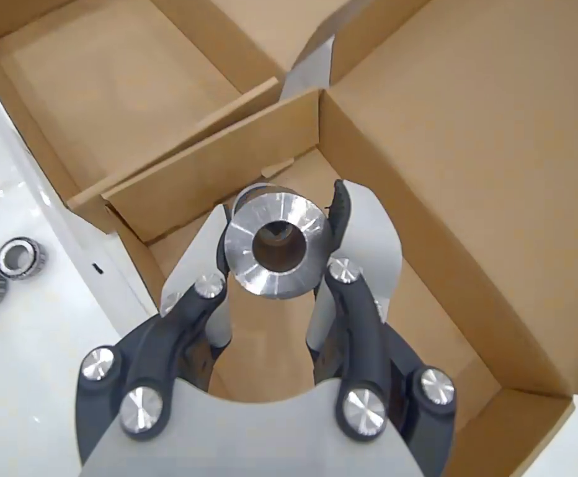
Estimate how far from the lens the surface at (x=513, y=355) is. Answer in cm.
23.8 centimetres
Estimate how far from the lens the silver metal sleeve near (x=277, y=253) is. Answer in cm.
11.4 centimetres
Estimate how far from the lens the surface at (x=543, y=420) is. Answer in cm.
21.8 centimetres
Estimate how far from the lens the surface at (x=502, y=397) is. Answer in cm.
26.3 centimetres
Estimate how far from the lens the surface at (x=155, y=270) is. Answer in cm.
24.8 centimetres
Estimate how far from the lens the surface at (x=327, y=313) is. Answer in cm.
9.4 centimetres
